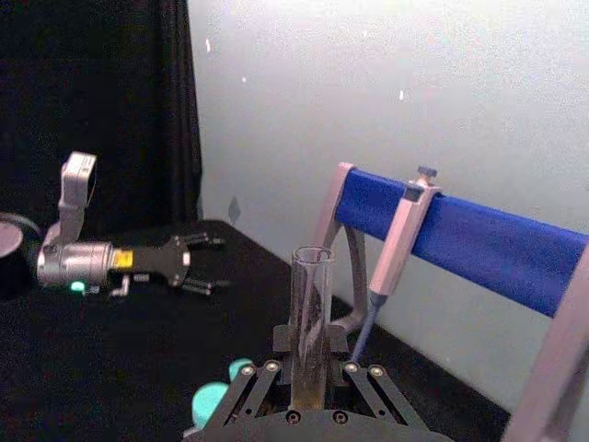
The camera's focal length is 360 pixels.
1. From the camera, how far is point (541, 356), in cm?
27.9 cm
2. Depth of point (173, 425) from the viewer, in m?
0.399 m
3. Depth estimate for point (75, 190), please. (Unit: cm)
35.9 cm
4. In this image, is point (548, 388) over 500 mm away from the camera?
nope
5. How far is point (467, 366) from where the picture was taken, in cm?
48.7 cm
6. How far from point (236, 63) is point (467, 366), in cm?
74.5 cm
